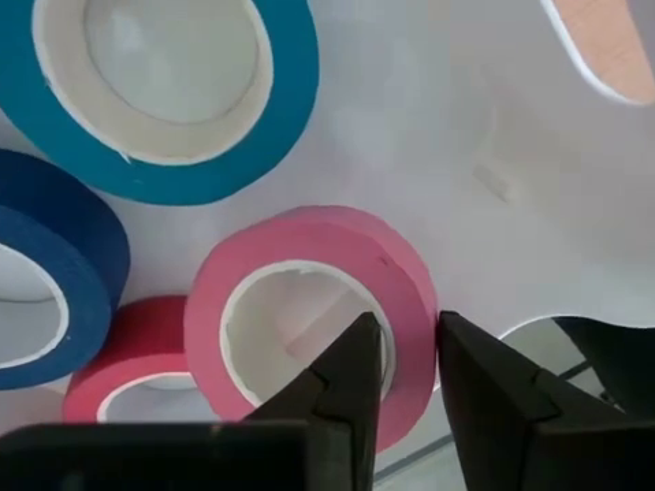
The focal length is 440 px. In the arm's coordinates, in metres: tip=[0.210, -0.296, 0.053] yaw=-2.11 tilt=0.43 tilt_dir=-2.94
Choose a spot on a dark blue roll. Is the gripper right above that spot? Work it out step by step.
Dark blue roll: at (7, 285)
Where the gripper would land: (406, 326)
Error right in the picture ≈ -0.101 m
Error up in the picture ≈ -0.001 m
Picture right, in the arm's axes = (cos(yaw), sin(yaw)) = (cos(-2.11), sin(-2.11)) = (-0.513, -0.858)
Picture up, in the arm's axes = (-sin(yaw), cos(yaw)) = (0.858, -0.513)
Move = error right × picture right + error up × picture up = -0.101 × (-0.513, -0.858) + (-0.001) × (0.858, -0.513) = (0.051, 0.087) m
Goal = tip + move = (0.210, -0.296) + (0.051, 0.087) = (0.261, -0.209) m
Distance to move = √(0.051² + 0.087²) = 0.101 m
Lined up (within 0.02 m)? 0.101 ≥ 0.02, so no
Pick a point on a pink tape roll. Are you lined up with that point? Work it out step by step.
Pink tape roll: at (315, 320)
Where the gripper would land: (406, 326)
Error right in the picture ≈ -0.019 m
Error up in the picture ≈ -0.016 m
Picture right, in the arm's axes = (cos(yaw), sin(yaw)) = (cos(-2.11), sin(-2.11)) = (-0.513, -0.858)
Picture up, in the arm's axes = (-sin(yaw), cos(yaw)) = (0.858, -0.513)
Move = error right × picture right + error up × picture up = -0.019 × (-0.513, -0.858) + (-0.016) × (0.858, -0.513) = (-0.004, 0.025) m
Goal = tip + move = (0.210, -0.296) + (-0.004, 0.025) = (0.206, -0.271) m
Distance to move = √((-0.004)² + 0.025²) = 0.025 m
Lined up (within 0.02 m)? 0.025 ≥ 0.02, so no
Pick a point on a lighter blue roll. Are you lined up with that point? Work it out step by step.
Lighter blue roll: at (144, 93)
Where the gripper would land: (406, 326)
Error right in the picture ≈ -0.051 m
Error up in the picture ≈ 0.045 m
Picture right, in the arm's axes = (cos(yaw), sin(yaw)) = (cos(-2.11), sin(-2.11)) = (-0.513, -0.858)
Picture up, in the arm's axes = (-sin(yaw), cos(yaw)) = (0.858, -0.513)
Move = error right × picture right + error up × picture up = -0.051 × (-0.513, -0.858) + 0.045 × (0.858, -0.513) = (0.065, 0.021) m
Goal = tip + move = (0.210, -0.296) + (0.065, 0.021) = (0.275, -0.275) m
Distance to move = √(0.065² + 0.021²) = 0.068 m
Lined up (within 0.02 m)? 0.068 ≥ 0.02, so no
